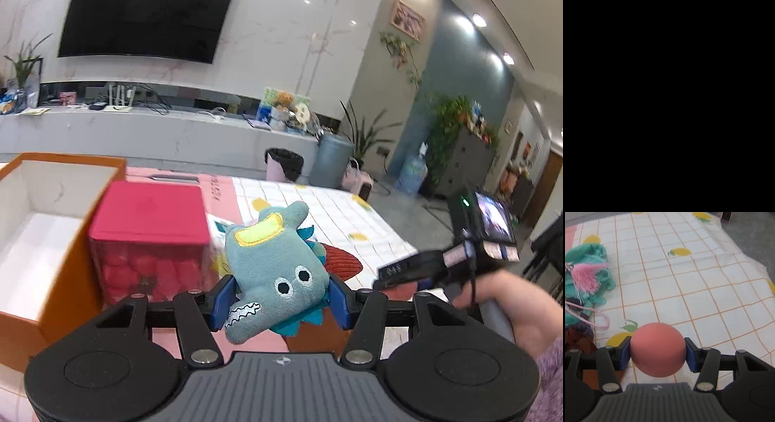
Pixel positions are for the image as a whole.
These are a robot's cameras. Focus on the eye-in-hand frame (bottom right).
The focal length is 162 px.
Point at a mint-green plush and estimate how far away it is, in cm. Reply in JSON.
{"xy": [568, 283], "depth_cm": 24.8}
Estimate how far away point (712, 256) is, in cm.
31.9
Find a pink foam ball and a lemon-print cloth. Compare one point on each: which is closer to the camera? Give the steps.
Pink foam ball: pixel (658, 348), depth ~ 11.6 cm
Lemon-print cloth: pixel (693, 278), depth ~ 29.1 cm
Comparison: 11.6 < 29.1
Answer: pink foam ball
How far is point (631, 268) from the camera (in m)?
0.307
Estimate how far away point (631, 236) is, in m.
0.371
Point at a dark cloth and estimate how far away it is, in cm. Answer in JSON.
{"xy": [586, 329], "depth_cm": 20.9}
